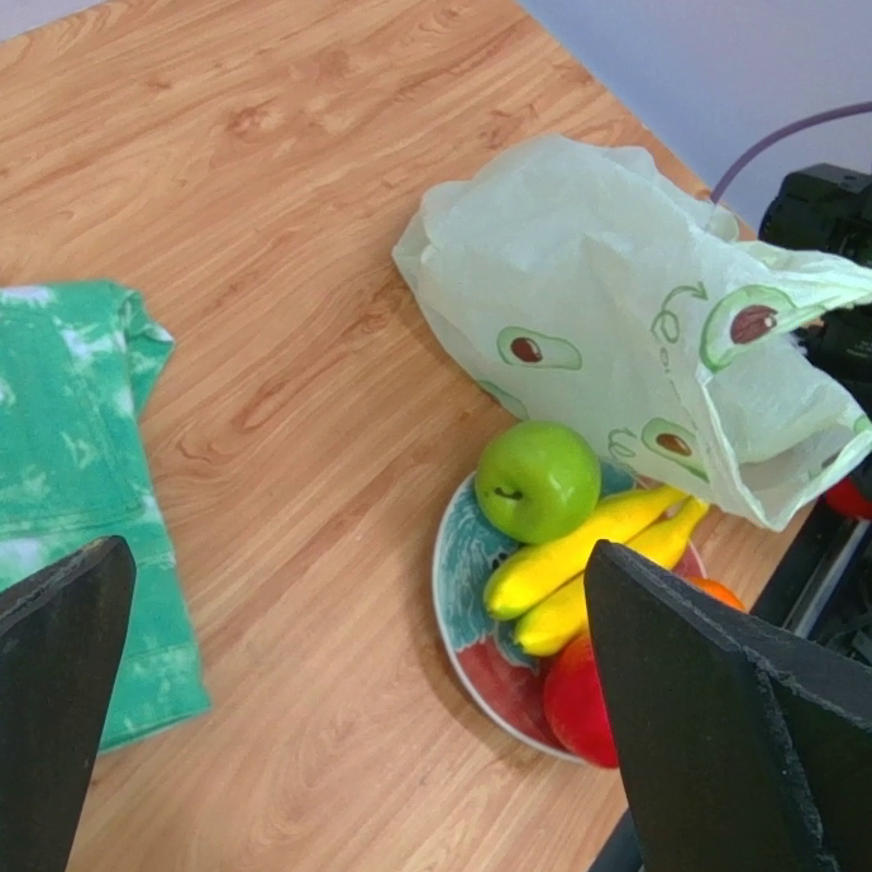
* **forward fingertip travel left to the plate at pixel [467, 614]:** 18.7 centimetres
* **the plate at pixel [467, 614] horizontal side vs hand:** right
